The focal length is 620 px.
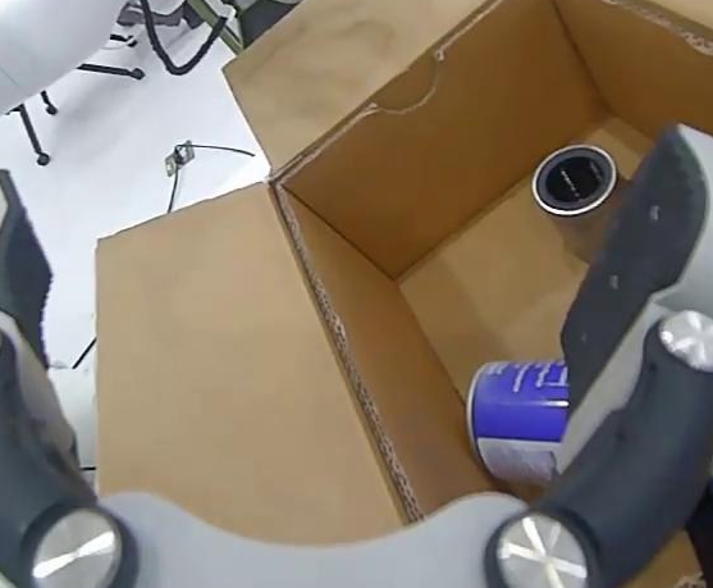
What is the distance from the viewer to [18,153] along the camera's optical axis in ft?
9.222

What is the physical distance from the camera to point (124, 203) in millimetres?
2058

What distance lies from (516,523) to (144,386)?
29.0 centimetres

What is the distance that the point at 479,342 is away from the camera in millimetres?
451

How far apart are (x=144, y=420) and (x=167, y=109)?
2.168 metres

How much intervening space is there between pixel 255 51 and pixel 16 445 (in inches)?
17.31

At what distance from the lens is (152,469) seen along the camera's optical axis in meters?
0.296

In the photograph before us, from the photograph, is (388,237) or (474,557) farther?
(388,237)

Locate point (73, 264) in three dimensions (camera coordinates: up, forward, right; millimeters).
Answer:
(90, 2047, -965)

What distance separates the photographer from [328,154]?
410 millimetres

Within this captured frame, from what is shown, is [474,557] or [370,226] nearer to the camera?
[474,557]

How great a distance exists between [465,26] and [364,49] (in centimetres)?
7.4

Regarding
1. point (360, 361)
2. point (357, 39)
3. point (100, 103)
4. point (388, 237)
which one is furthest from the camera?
point (100, 103)

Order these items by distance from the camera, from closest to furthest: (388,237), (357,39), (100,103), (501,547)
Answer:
(501,547) < (357,39) < (388,237) < (100,103)

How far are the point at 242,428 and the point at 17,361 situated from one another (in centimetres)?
22.5

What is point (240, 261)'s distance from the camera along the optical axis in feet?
1.203

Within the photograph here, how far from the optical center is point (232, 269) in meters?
0.364

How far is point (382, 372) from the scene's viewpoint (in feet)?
1.114

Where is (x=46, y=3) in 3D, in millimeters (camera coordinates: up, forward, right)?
(210, 408, -234)

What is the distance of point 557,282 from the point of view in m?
0.435

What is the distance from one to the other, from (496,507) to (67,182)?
2.655 m

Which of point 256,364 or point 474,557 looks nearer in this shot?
point 474,557

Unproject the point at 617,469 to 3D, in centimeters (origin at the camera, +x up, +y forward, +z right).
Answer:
(-1.8, 7.0, 2.7)
